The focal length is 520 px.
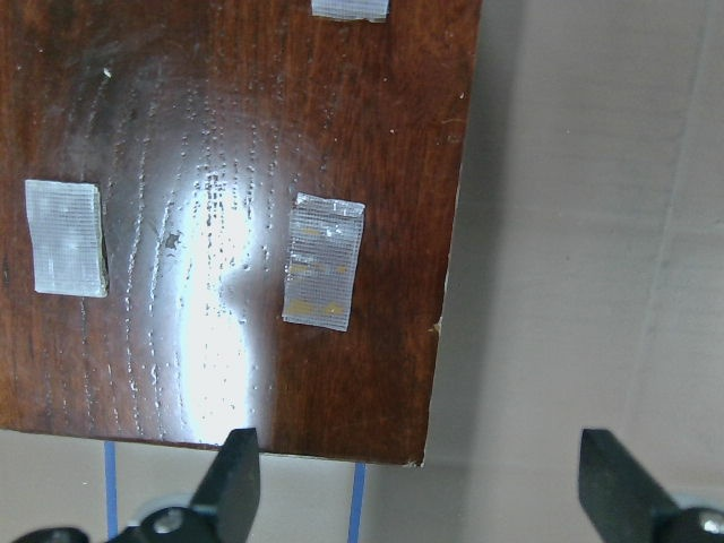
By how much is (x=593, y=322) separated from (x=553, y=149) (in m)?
0.15

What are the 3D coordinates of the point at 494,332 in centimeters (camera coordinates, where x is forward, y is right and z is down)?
(45.8, 11.3, 5.1)

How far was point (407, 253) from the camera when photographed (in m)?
0.24

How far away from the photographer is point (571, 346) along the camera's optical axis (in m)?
0.46

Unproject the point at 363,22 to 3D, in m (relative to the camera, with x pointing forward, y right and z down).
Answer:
(0.217, -0.001, -0.104)

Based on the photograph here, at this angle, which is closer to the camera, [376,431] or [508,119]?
[376,431]

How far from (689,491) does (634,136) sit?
340 mm

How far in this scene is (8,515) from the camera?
50.6 centimetres

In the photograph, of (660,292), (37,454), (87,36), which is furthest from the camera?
(37,454)

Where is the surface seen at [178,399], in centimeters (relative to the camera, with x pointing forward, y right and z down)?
(25.4, -9.0, 6.1)

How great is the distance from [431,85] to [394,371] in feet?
0.42

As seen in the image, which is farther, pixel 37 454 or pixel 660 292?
pixel 37 454

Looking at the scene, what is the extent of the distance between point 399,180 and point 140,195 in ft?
0.38

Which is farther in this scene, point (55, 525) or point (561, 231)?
point (55, 525)

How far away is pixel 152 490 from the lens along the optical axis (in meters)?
0.50

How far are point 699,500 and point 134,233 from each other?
1.804 ft

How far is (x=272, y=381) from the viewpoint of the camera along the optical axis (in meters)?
0.25

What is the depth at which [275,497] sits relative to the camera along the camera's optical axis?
1.638 feet

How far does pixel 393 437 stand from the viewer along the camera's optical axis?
0.25 metres

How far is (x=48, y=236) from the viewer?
0.773ft

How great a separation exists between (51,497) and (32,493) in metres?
0.02

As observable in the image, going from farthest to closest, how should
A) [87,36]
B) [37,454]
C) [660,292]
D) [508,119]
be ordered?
[37,454]
[660,292]
[508,119]
[87,36]

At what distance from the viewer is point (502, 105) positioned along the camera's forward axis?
0.42 m
